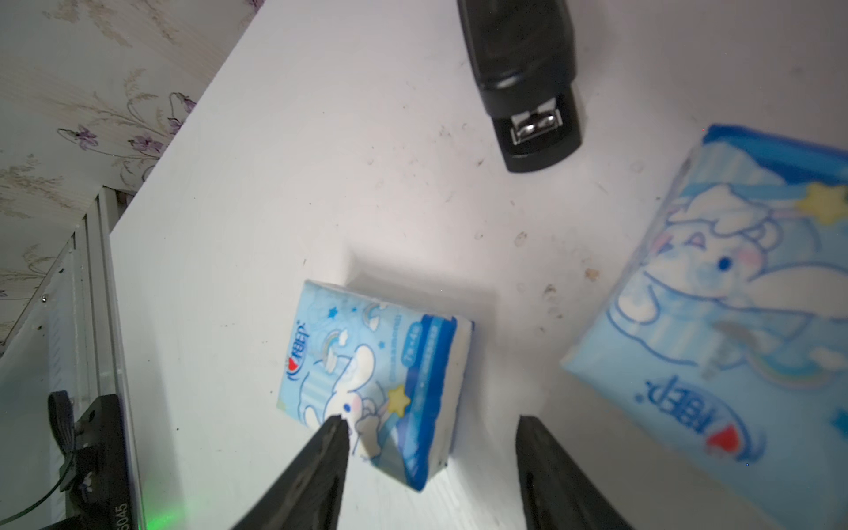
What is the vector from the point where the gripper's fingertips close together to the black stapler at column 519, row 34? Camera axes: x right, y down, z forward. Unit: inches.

(1.0, -4.3, -0.6)

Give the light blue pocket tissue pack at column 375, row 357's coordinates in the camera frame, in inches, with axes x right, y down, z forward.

(-0.7, 1.2, 4.0)

